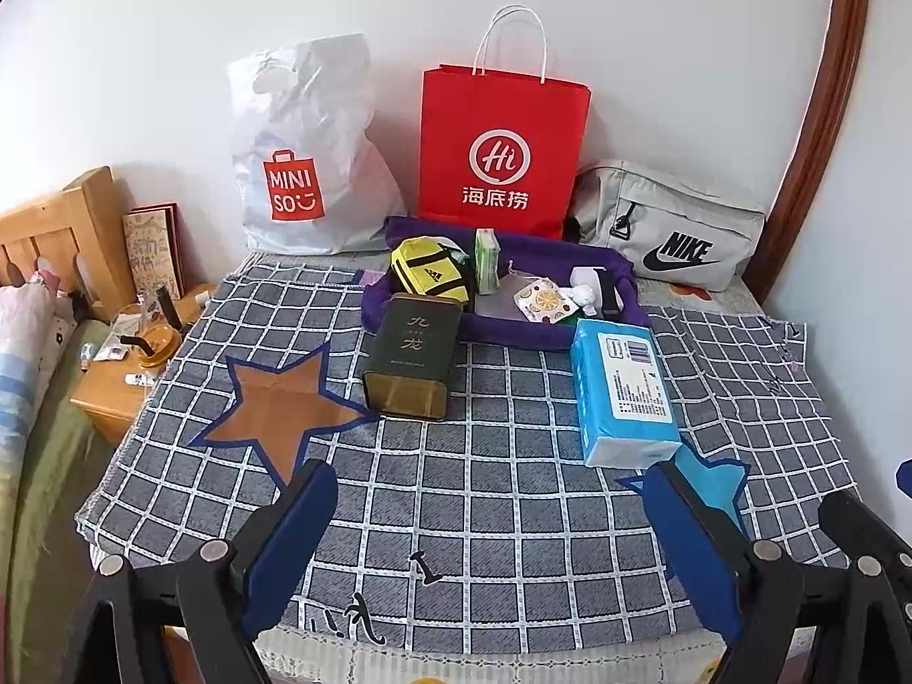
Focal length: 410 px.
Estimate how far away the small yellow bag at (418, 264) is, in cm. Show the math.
Physical size ≈ 9.9 cm
Edge pixels: (390, 258), (466, 276)
Size in the image = √((466 − 390)² + (276 − 258)²) = 78 px
Distance = focal length × physical size ÷ size in the image = 410 × 9.9 ÷ 78 = 52.0 cm
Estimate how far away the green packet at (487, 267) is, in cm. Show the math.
Physical size ≈ 8.8 cm
Edge pixels: (487, 229), (487, 295)
Size in the image = 295 − 229 = 66 px
Distance = focal length × physical size ÷ size in the image = 410 × 8.8 ÷ 66 = 54.7 cm
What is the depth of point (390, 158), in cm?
63.9
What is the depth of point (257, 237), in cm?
55.5
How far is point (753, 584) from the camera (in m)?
0.06
